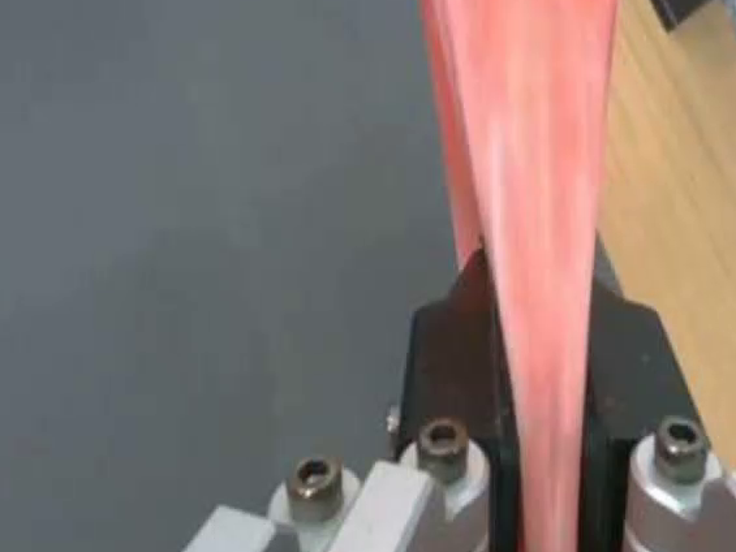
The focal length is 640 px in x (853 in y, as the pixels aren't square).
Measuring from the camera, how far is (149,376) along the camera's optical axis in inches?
9.12

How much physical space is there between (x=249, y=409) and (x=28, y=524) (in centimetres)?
7.1

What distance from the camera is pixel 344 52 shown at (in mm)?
306

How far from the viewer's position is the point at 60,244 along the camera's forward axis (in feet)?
0.76

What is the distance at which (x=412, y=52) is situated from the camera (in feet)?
1.06

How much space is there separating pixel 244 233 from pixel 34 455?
0.295ft

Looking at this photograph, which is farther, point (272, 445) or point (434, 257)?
point (434, 257)

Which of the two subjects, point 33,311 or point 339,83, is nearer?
point 33,311

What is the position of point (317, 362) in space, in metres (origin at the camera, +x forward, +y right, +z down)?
(0.258, -0.019, 0.026)

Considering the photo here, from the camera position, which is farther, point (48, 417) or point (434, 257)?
point (434, 257)

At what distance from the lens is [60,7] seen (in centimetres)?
25.6

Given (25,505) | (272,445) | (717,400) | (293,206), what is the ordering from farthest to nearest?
(717,400) > (293,206) > (272,445) > (25,505)

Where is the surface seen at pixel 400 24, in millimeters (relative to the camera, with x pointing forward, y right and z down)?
(326, 17, -96)

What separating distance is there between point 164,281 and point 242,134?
0.06m

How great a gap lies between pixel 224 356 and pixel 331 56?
12.0 cm

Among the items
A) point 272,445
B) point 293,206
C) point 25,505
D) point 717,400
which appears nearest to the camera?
point 25,505

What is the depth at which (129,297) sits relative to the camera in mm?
237

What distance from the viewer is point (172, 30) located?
0.27 m

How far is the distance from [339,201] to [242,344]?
65mm

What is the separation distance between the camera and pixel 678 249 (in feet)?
1.25

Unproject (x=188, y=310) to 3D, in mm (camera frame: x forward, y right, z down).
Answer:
(244, -64, 10)

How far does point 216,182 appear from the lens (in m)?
0.26

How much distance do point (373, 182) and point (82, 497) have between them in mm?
147
